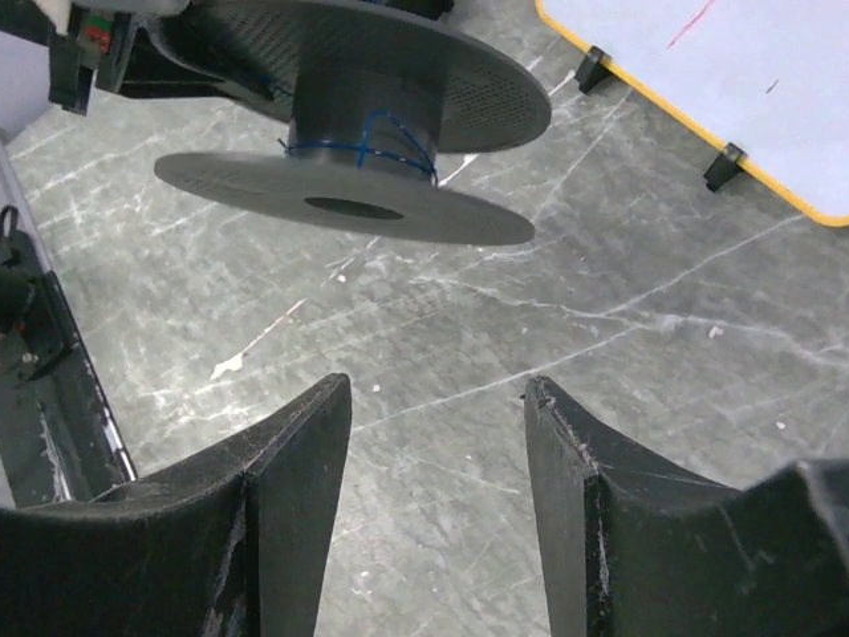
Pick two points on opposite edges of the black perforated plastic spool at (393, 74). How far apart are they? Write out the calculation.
Real span ≈ 16.2 cm
Edges: (212, 40), (549, 104)
Apparent span = √((549 − 212)² + (104 − 40)²) = 343 px
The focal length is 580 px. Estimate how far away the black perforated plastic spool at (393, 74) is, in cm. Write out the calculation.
Depth = focal length × real span ÷ apparent span = 580 × 16.2 ÷ 343 = 27.4 cm
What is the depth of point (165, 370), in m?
0.547
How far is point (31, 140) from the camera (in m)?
0.739
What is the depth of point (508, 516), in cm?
41.5
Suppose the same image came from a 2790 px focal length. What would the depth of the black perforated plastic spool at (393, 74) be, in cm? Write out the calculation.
Depth = focal length × real span ÷ apparent span = 2790 × 16.2 ÷ 343 = 131.8 cm
